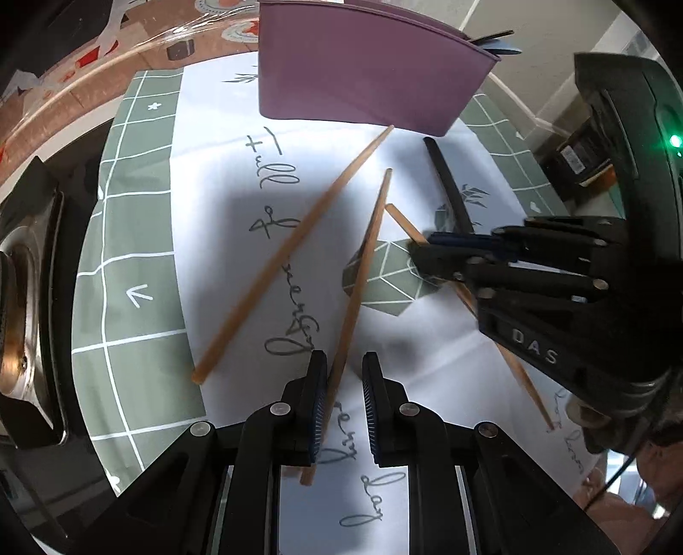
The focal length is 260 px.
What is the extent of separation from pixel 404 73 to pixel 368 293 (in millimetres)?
168

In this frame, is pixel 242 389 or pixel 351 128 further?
pixel 351 128

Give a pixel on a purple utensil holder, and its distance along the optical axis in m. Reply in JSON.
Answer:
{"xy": [367, 81], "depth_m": 0.153}

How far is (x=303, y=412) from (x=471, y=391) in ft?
0.371

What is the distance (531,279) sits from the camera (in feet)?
0.284

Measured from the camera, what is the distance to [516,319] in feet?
0.249

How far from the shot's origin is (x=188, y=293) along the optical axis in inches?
4.97

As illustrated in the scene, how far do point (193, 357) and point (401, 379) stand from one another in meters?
0.111

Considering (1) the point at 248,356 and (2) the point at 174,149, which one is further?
(2) the point at 174,149

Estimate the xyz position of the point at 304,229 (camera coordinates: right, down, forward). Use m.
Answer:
(-0.023, -0.036, 0.153)

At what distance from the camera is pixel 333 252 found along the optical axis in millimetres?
153

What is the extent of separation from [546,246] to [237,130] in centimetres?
22.2

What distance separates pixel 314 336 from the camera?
0.444 feet

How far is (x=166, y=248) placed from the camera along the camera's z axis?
12.7 centimetres

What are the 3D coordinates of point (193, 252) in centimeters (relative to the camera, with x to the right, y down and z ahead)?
(-8.6, -2.1, 13.3)

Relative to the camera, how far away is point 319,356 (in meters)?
0.116

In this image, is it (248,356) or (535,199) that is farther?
(535,199)

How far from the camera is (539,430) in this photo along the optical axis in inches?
5.66
